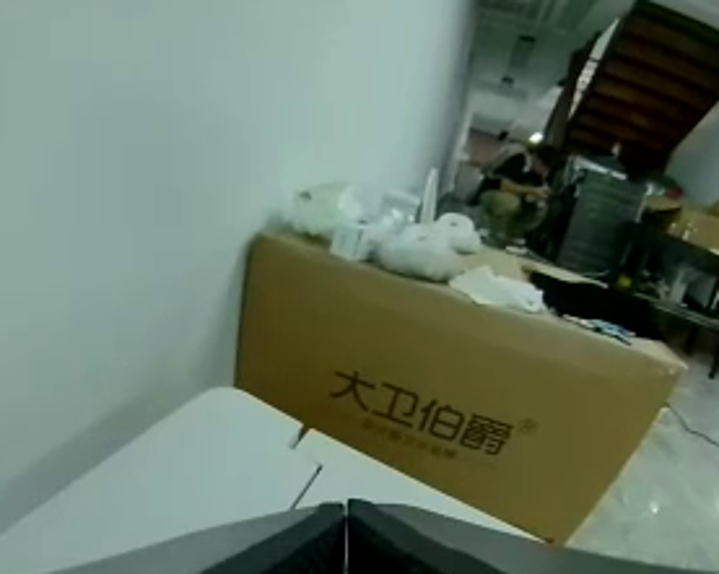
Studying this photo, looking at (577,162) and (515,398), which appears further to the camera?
(577,162)

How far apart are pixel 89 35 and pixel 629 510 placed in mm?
1730

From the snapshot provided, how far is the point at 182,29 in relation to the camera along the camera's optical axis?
403mm

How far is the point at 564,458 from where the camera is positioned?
2.132 ft

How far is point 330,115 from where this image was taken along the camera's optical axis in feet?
3.031

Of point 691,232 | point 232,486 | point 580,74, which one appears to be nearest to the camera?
point 232,486

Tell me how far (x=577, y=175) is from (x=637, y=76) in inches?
54.97

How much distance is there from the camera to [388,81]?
4.313ft

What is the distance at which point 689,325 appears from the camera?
2758mm

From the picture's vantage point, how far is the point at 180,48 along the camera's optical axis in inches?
16.19

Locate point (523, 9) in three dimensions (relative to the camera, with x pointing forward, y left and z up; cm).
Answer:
(328.1, -160.4, 268.8)

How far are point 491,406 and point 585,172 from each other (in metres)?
3.025

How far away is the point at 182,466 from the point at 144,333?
0.707 ft

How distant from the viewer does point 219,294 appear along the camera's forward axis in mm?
671

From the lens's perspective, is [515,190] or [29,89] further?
[515,190]

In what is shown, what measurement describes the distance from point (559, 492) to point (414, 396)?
0.358 metres

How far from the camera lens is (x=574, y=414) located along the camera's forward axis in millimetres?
621

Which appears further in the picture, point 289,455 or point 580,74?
point 580,74

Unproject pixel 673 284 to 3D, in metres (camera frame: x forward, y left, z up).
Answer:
(2.781, -2.560, 0.051)

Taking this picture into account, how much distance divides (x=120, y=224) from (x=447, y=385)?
56.0 cm

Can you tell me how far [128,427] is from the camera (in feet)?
1.664

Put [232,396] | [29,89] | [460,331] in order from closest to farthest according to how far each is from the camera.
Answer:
[29,89] < [232,396] < [460,331]

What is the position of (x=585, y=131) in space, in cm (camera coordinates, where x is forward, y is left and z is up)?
(392.4, -248.4, 172.2)
